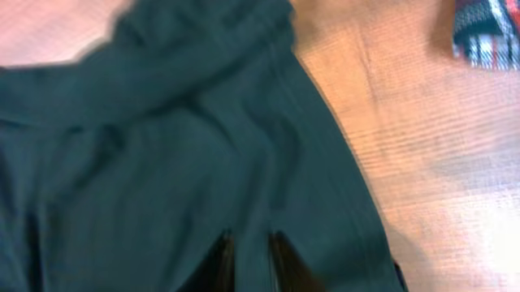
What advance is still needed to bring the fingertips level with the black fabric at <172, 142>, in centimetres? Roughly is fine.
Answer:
13 centimetres.
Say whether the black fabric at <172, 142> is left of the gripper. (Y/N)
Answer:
Y.
